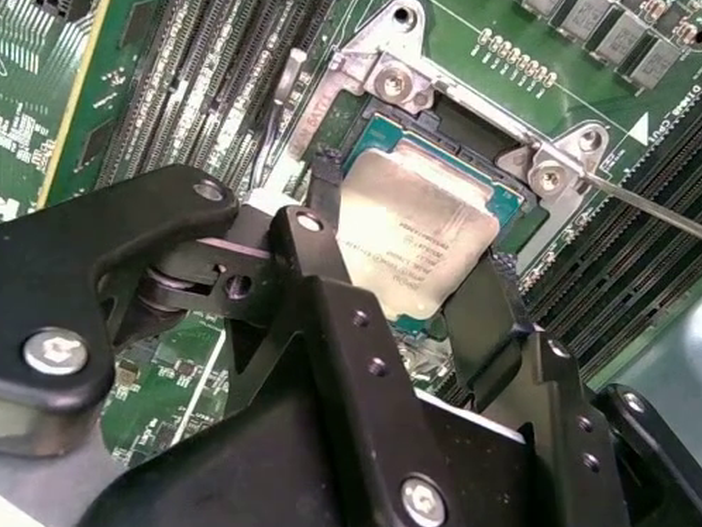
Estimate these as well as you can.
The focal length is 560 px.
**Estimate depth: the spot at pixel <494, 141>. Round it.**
6 in.

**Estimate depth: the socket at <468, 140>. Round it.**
6 in.

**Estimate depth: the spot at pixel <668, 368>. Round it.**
7 in.

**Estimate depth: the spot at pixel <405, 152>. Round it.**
5 in.

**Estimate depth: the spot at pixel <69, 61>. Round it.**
5 in.

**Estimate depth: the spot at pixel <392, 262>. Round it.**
6 in.

